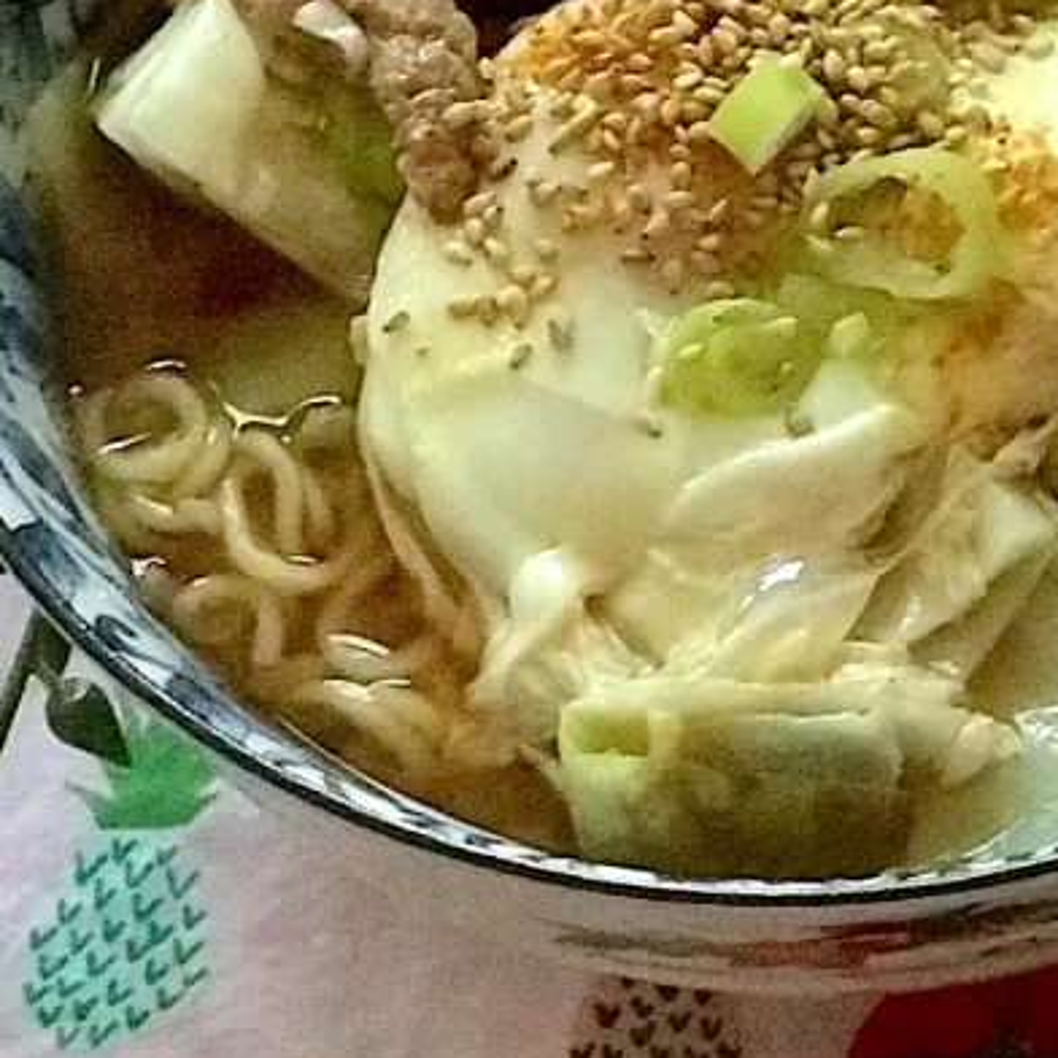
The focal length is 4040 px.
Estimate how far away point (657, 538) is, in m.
0.367
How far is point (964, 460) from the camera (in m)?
0.375
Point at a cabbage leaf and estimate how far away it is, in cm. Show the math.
Location: (762, 767)
Endpoints: (557, 784), (1010, 746)
Size in pixels = sqrt((1010 - 557)^2 + (784 - 746)^2) = 455 px
Physical size: about 3.9 cm
Depth = focal length * physical size / size in pixels = 4040 * 3.9 / 455 = 34.6 cm
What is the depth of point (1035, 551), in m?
0.370
